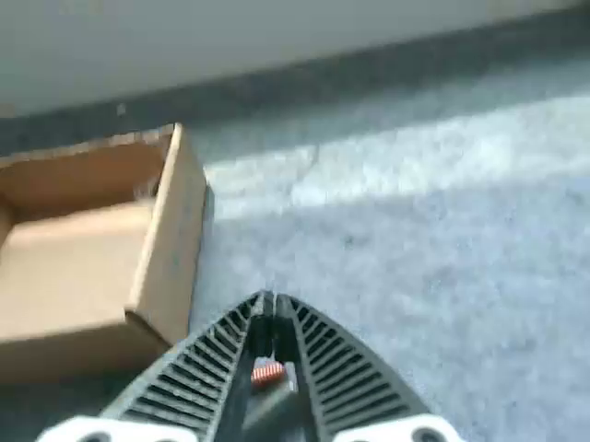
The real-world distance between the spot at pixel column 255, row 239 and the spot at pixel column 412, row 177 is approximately 6 cm.
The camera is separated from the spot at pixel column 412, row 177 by 14 cm.
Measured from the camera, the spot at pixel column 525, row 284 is 13 cm away.
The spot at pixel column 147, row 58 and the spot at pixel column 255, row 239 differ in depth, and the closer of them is the spot at pixel column 255, row 239.
